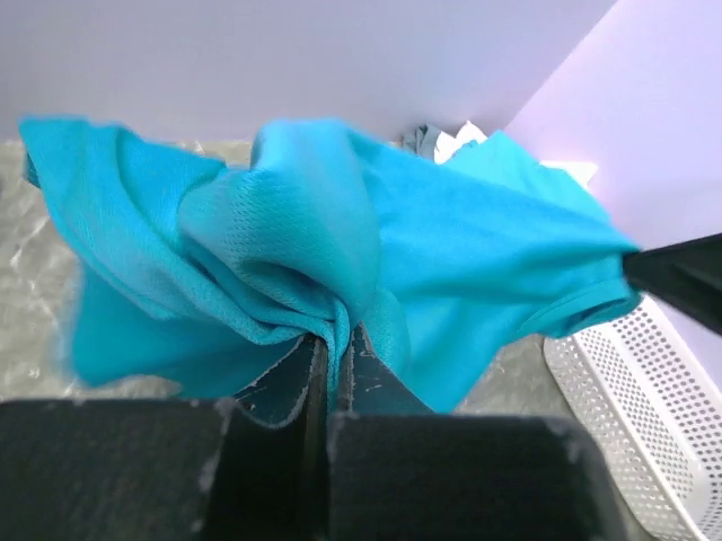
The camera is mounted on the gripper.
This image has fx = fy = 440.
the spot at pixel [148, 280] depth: 14 cm
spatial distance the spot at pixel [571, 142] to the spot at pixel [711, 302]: 60 cm
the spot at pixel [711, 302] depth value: 27 cm
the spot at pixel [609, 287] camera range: 29 cm
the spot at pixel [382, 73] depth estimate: 63 cm
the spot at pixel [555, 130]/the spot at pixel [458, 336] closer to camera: The spot at pixel [458, 336]
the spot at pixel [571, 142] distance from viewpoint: 78 cm
